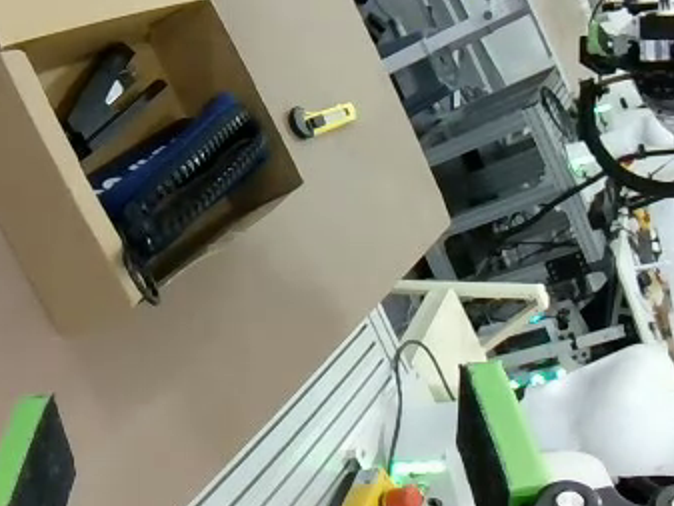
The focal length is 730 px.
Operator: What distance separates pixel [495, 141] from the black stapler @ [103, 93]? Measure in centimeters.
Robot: Straight line: 231.9 centimeters.
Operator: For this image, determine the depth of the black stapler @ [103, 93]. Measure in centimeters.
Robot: Estimated at 53.6 centimeters.
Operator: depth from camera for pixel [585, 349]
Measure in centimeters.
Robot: The depth is 269.3 centimeters.
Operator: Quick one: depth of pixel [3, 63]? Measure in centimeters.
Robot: That's 39.5 centimeters.
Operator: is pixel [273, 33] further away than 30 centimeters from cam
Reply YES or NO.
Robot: YES
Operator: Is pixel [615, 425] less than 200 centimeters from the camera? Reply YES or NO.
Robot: YES
